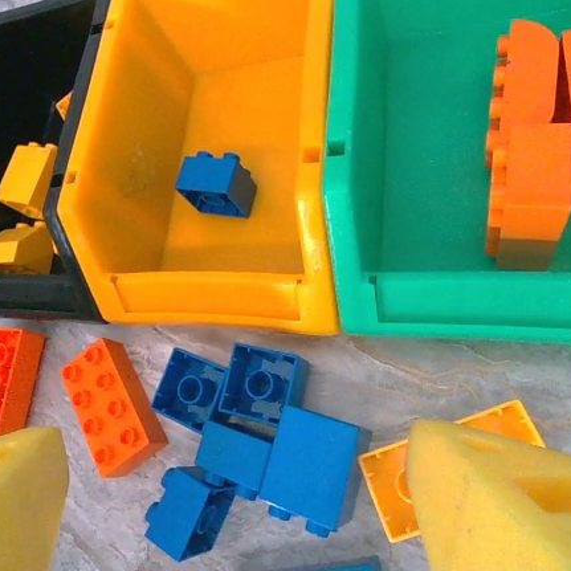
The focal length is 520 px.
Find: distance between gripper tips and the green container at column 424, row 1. around 24.6 centimeters
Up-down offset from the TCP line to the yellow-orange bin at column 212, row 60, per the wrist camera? up 4.4 centimeters
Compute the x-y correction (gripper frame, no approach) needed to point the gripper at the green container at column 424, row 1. right 9.6 centimeters / up 7.6 centimeters
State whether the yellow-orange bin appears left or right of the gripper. left
